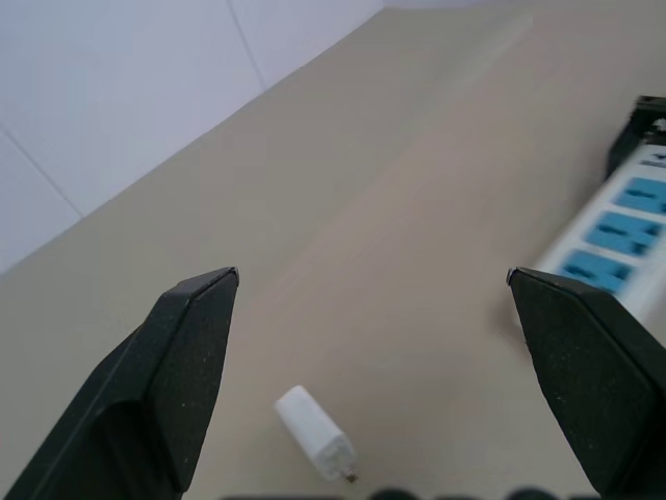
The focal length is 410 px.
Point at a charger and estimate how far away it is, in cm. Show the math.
Position in the image: (312, 432)
Edge pixels: (303, 449), (336, 425)
Size in pixels = √((336 - 303)² + (449 - 425)²) = 41 px
Physical size ≈ 2.4 cm
Distance = focal length · physical size / size in pixels = 410 · 2.4 / 41 = 24.0 cm
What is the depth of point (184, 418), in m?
0.068
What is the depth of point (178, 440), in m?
0.065
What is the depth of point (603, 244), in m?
0.240
